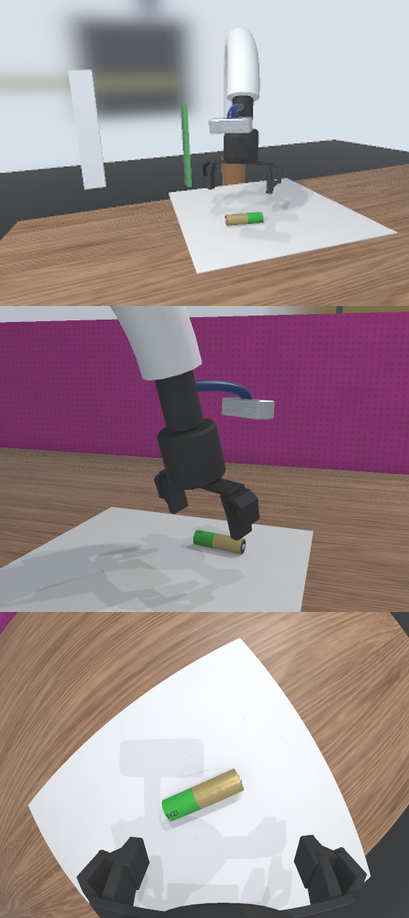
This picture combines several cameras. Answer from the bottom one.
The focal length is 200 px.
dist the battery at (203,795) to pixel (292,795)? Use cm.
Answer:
roughly 8.7 cm
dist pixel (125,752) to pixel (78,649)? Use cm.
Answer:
roughly 16.5 cm
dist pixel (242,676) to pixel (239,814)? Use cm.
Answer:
roughly 13.3 cm
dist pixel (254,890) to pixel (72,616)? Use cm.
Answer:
roughly 44.9 cm
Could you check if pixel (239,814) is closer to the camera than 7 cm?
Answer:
no
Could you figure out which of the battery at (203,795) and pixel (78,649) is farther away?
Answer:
pixel (78,649)
